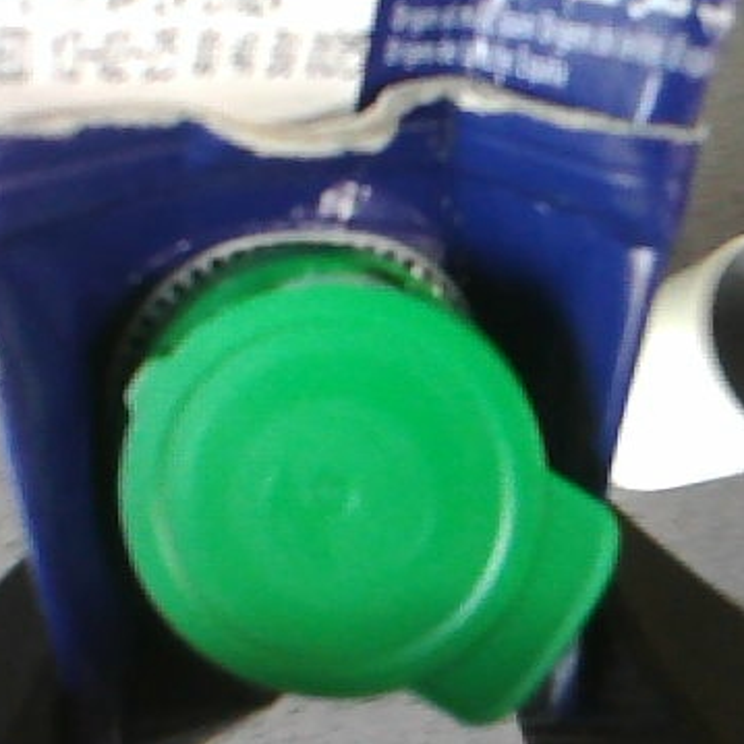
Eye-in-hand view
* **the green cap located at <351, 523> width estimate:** 3.7 centimeters
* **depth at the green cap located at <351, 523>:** 6.8 centimeters
